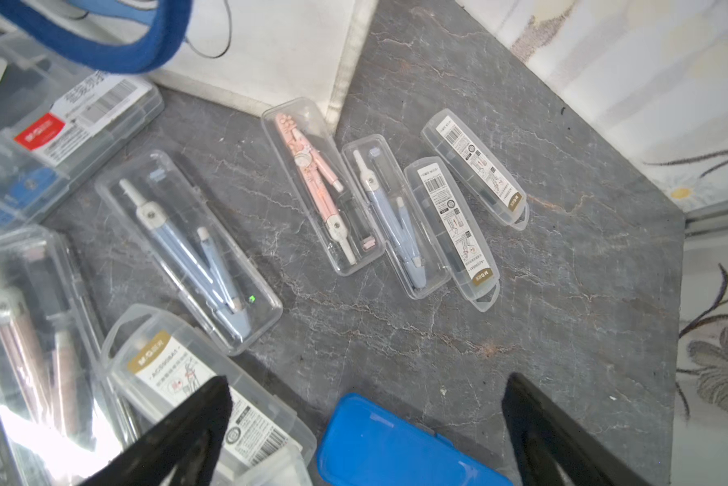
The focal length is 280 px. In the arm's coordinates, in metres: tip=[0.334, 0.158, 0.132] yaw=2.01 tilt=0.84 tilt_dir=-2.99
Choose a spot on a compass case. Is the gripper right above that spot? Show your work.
Compass case: pixel (189, 250)
Going straight down, the gripper lands at: (314, 365)
Error right in the picture ≈ -0.093 m
Error up in the picture ≈ 0.072 m
Picture right, in the arm's axes = (cos(yaw), sin(yaw)) = (cos(2.01), sin(2.01)) = (-0.425, 0.905)
Picture up, in the arm's axes = (-sin(yaw), cos(yaw)) = (-0.905, -0.425)
Move = error right × picture right + error up × picture up = -0.093 × (-0.425, 0.905) + 0.072 × (-0.905, -0.425) = (-0.026, -0.115) m
New position = tip + move = (0.334, 0.158) + (-0.026, -0.115) = (0.308, 0.043) m
Length of the move = √((-0.026)² + (-0.115)²) = 0.118 m
Lined up (within 0.02 m)? 0.118 ≥ 0.02, so no
